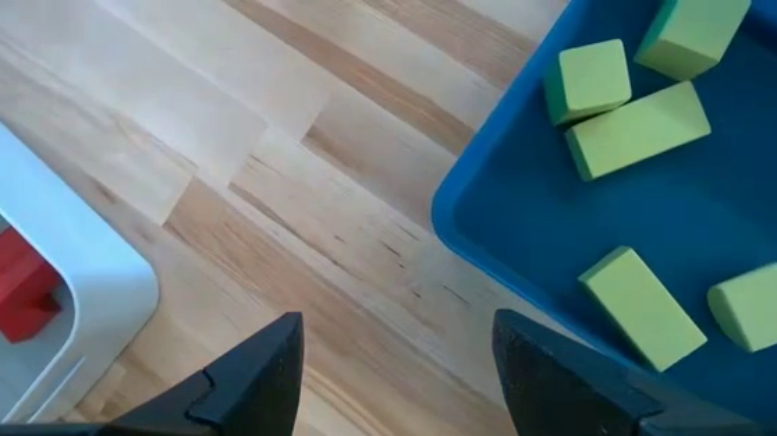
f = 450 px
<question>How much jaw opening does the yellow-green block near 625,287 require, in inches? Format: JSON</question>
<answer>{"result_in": 1.2}</answer>
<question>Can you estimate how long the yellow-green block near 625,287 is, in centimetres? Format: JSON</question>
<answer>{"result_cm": 6.4}</answer>
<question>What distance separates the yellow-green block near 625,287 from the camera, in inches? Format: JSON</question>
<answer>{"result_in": 9.1}</answer>
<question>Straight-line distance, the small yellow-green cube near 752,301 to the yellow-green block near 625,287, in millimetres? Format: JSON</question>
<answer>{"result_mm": 59}</answer>
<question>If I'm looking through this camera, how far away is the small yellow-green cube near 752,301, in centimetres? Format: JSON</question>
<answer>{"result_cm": 22.2}</answer>
